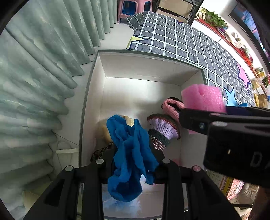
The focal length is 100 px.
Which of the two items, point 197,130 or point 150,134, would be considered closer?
point 197,130

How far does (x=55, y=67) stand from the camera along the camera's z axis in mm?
449

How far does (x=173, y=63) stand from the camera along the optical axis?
163 mm

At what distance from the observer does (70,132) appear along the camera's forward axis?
732 millimetres

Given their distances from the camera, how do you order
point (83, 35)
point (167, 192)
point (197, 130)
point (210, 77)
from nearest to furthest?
point (167, 192), point (197, 130), point (210, 77), point (83, 35)

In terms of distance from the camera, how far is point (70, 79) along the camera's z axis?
2.175ft

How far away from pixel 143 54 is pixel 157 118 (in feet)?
0.386

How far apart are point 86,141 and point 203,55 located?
0.458m

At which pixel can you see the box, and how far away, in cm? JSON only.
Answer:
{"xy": [94, 105], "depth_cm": 17.3}

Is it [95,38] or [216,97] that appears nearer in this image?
[216,97]

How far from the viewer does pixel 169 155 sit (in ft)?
0.715

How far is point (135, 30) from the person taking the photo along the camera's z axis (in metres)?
0.275

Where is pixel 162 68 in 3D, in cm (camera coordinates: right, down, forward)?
(6.1, -9.3, 18.4)

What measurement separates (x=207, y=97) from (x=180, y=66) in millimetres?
115

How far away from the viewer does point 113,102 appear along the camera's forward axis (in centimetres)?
22.8

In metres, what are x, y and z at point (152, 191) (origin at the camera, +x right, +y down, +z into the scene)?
(0.049, 0.185, 0.197)

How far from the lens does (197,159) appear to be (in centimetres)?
15.6

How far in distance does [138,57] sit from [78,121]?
75.3 centimetres
